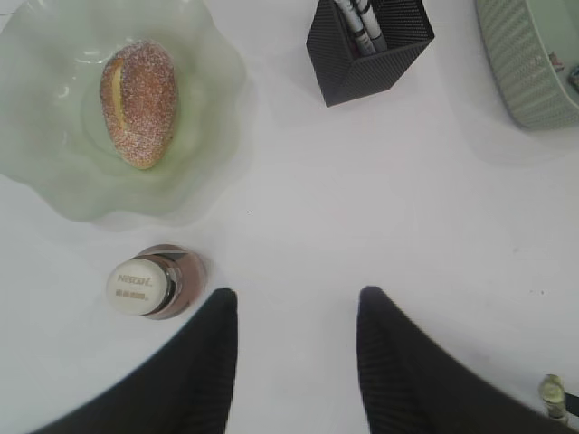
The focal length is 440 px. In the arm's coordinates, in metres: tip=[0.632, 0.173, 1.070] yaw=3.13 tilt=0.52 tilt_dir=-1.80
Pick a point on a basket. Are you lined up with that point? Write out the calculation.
Basket: at (529, 64)
Spot straight below the gripper: (255, 278)
Error right in the picture ~ 0.245 m
Error up in the picture ~ 0.197 m
Picture right, in the arm's axes = (cos(yaw), sin(yaw)) = (cos(3.13), sin(3.13)) = (-1.000, 0.012)
Picture up, in the arm's axes = (-sin(yaw), cos(yaw)) = (-0.012, -1.000)
Move = error right * picture right + error up * picture up = 0.245 * (-1.000, 0.012) + 0.197 * (-0.012, -1.000) = (-0.247, -0.194) m
Target = tip + move = (0.632, 0.173) + (-0.247, -0.194) = (0.385, -0.021) m
Length of the move = sqrt((-0.247)**2 + (-0.194)**2) = 0.314 m
Lined up (within 0.02 m)? 0.314 >= 0.02, so no
